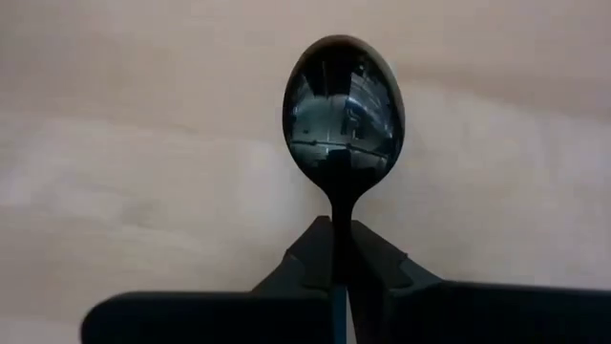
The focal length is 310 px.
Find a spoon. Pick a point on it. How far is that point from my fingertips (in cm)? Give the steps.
Where the fingertips would meet: at (337, 226), depth ≈ 10.9 cm
Spoon: at (342, 108), depth ≈ 9.5 cm
Forward = object depth − fingertip depth = 9.5 − 10.9 = -1.4 cm
Right of the fingertips ≈ 0.0 cm
Down from the fingertips ≈ -3.8 cm
Distance = √(forward² + right² + down²) = √((-1.4)² + 0.0² + (-3.8)²) = 4.0 cm
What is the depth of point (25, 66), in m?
0.16
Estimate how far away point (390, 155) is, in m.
0.10
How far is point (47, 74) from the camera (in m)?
0.16
